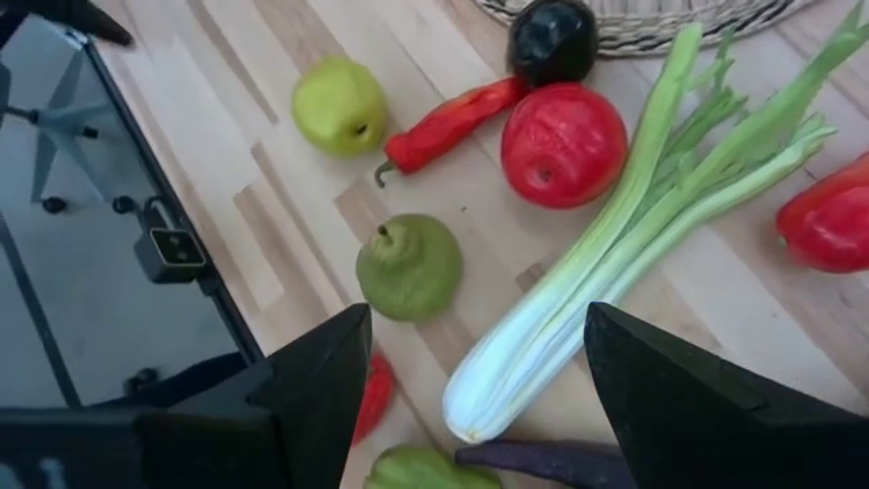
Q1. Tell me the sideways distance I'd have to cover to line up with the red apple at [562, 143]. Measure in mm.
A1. 63 mm right

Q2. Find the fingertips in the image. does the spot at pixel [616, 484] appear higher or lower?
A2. lower

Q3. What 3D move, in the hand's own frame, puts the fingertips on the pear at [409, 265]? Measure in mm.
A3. 30 mm left, then 60 mm down, then 172 mm forward

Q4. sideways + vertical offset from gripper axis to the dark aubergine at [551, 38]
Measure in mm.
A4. 64 mm right, then 80 mm up

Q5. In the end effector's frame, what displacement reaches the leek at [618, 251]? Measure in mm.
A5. 107 mm right, then 51 mm down, then 173 mm forward

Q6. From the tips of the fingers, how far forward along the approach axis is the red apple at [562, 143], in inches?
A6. 6.8 in

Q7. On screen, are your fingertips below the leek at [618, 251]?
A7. yes

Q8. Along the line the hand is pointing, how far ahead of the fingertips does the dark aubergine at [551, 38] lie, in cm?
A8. 22.2 cm

